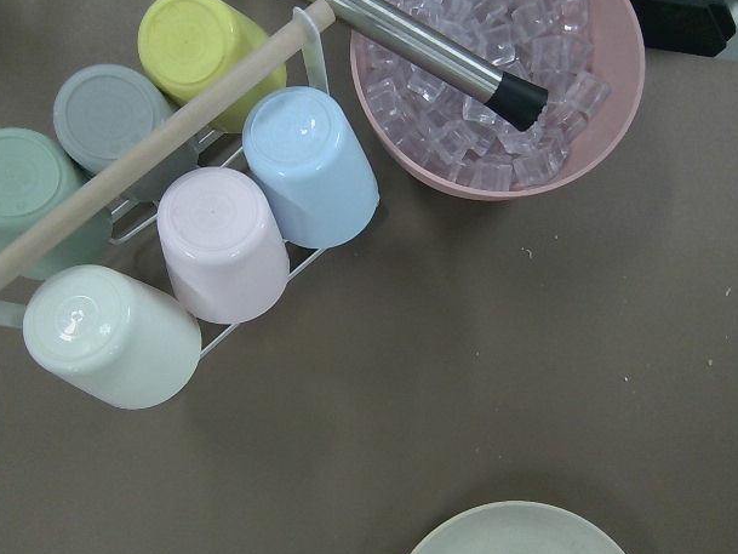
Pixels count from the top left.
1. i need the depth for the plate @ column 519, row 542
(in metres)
~0.42 metres
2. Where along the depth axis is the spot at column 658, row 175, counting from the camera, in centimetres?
~47 centimetres
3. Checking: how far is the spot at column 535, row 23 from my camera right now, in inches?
~16 inches
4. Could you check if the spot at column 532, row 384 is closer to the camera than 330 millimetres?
no
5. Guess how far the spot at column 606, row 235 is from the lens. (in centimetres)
~46 centimetres
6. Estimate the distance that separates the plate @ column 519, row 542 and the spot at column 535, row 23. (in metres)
~0.39 metres
